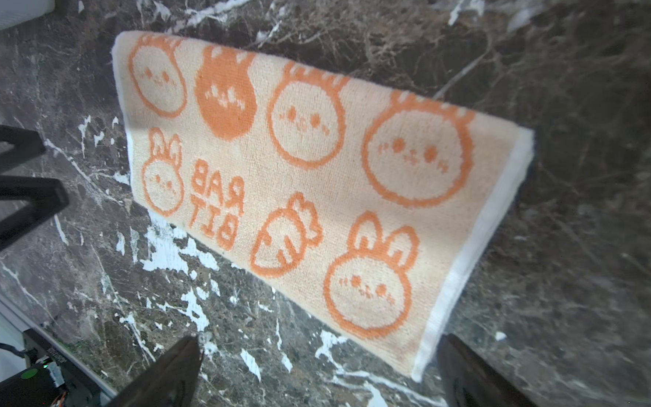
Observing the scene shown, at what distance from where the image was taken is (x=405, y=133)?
118mm

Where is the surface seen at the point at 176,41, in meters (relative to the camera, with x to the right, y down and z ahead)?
(-0.097, -0.098, 0.159)

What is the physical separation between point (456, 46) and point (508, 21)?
2.1 centimetres

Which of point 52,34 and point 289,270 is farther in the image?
point 52,34

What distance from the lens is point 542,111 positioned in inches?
4.46

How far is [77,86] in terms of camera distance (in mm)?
245

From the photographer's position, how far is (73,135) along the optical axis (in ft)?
0.857

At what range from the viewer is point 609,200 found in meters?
0.109

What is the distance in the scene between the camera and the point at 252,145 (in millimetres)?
158

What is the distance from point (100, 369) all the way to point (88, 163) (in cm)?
26.3

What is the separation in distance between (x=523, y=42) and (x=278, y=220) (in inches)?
5.84

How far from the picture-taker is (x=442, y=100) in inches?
5.05

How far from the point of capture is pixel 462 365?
79 millimetres

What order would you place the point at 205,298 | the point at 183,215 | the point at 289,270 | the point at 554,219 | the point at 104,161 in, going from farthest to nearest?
the point at 104,161 > the point at 205,298 > the point at 183,215 > the point at 289,270 > the point at 554,219

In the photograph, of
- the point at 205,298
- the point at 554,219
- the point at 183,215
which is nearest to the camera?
the point at 554,219

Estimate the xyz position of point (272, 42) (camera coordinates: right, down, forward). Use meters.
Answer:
(-0.035, -0.097, 0.160)

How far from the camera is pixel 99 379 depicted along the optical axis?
0.325m

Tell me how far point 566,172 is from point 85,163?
395mm

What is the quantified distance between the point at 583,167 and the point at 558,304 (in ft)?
0.199

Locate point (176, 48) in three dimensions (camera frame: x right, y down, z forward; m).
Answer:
(-0.097, -0.094, 0.159)

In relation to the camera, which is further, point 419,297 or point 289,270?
point 289,270

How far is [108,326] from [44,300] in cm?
17.1

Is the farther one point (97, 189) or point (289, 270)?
point (97, 189)
